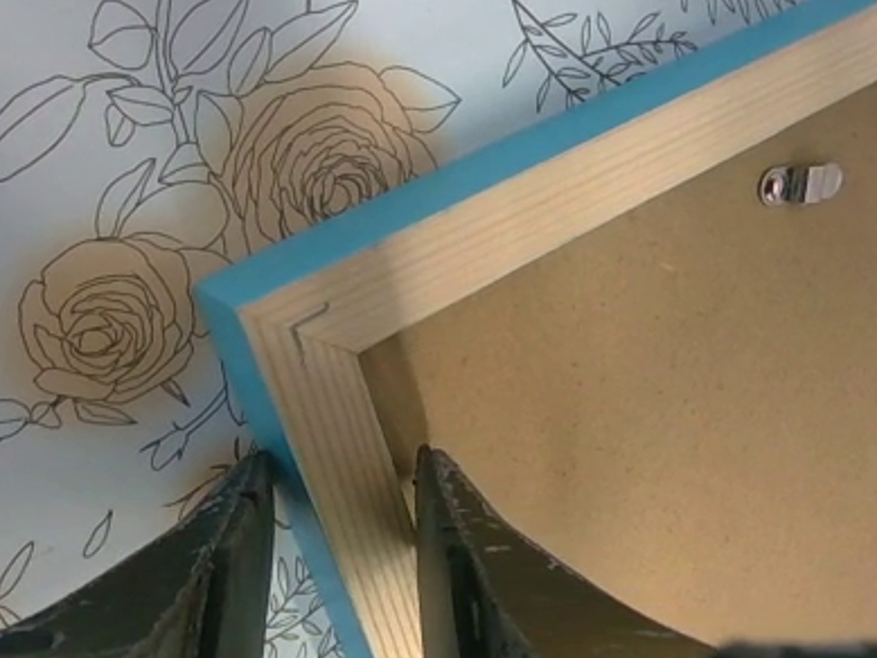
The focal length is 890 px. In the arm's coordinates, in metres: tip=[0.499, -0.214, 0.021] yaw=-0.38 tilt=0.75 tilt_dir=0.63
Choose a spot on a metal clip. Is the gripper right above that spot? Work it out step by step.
Metal clip: pixel (785, 183)
Going straight down, the gripper lands at: (339, 477)
Gap right in the picture ≈ 0.099 m
Gap up in the picture ≈ 0.047 m
Picture right, in the arm's axes = (cos(yaw), sin(yaw)) = (cos(-0.38), sin(-0.38)) = (0.929, -0.371)
Picture up, in the arm's axes = (-sin(yaw), cos(yaw)) = (0.371, 0.929)
Move = gap right × picture right + gap up × picture up = 0.099 × (0.929, -0.371) + 0.047 × (0.371, 0.929) = (0.109, 0.007) m
New position = tip + move = (0.499, -0.214) + (0.109, 0.007) = (0.608, -0.207) m
Distance to move = √(0.109² + 0.007²) = 0.109 m
Lined up (within 0.02 m)? 0.109 ≥ 0.02, so no
